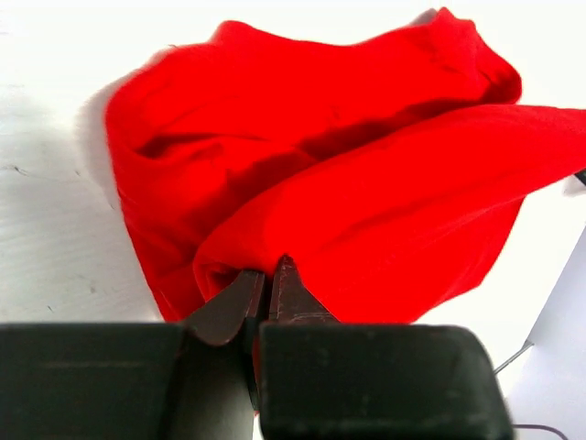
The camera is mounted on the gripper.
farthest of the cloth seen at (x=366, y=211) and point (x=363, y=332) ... The cloth seen at (x=366, y=211)
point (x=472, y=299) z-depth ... 0.43 meters
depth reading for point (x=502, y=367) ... 0.71 meters
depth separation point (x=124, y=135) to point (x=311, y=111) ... 0.05 meters
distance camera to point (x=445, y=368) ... 0.03 meters
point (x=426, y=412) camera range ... 0.03 meters
